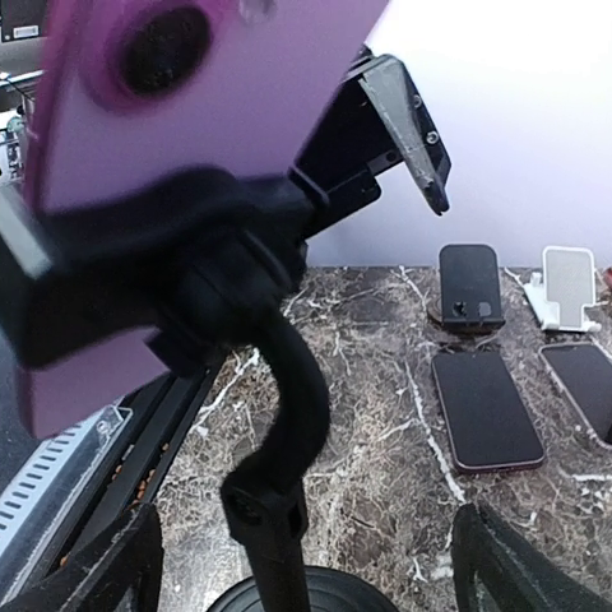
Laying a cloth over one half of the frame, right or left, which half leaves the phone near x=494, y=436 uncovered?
Left
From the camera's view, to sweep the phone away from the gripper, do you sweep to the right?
Yes
